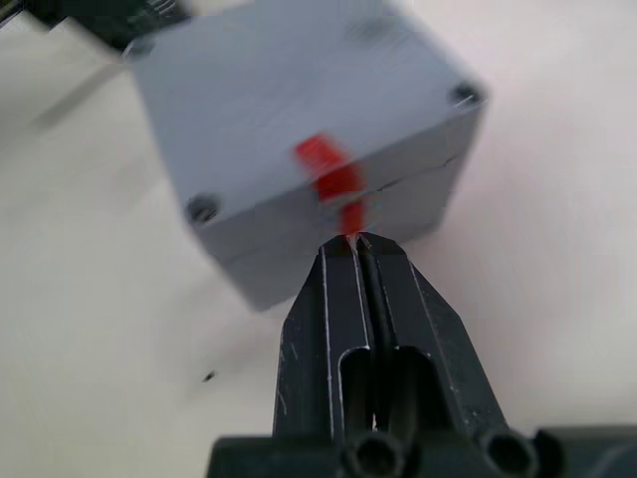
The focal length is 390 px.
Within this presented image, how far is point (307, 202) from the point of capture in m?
0.089

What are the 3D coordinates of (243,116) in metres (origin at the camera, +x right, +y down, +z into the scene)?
(-0.018, -0.028, 0.091)

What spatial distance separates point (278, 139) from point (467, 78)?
48mm

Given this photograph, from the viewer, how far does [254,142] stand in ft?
0.288

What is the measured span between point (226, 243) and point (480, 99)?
68mm

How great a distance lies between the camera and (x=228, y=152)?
8.7cm

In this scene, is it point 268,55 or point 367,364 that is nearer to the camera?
point 367,364

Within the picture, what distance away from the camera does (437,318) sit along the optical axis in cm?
6.5

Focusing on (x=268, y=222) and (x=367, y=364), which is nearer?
(x=367, y=364)

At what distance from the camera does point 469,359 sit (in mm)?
61

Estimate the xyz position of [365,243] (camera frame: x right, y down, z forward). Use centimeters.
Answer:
(1.0, 0.1, 8.2)

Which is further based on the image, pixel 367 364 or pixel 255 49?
pixel 255 49

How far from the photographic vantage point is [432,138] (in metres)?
0.091

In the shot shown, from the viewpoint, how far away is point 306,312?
0.067 metres

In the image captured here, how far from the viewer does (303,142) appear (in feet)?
0.286

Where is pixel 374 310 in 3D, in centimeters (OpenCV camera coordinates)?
(1.0, 1.2, 6.6)

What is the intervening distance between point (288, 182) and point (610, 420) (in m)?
0.099

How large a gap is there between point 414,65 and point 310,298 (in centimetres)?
6.3

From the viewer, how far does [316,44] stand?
10.1cm

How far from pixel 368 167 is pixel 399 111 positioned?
0.050 ft

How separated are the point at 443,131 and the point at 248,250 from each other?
55 millimetres
